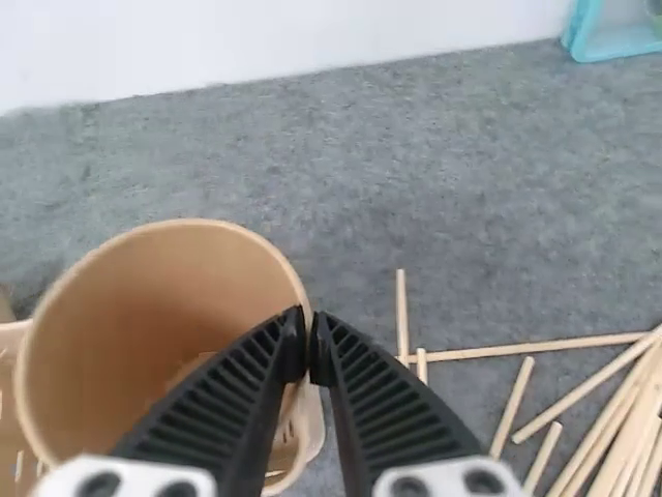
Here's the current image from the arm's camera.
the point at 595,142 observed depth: 39.6 cm
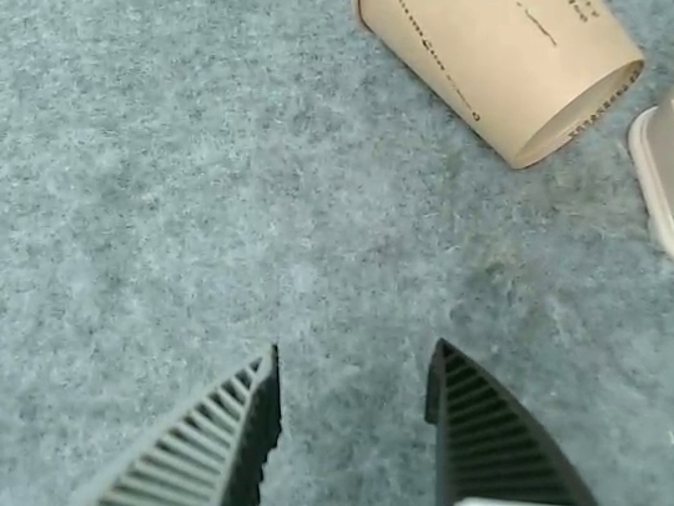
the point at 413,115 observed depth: 20.5 cm
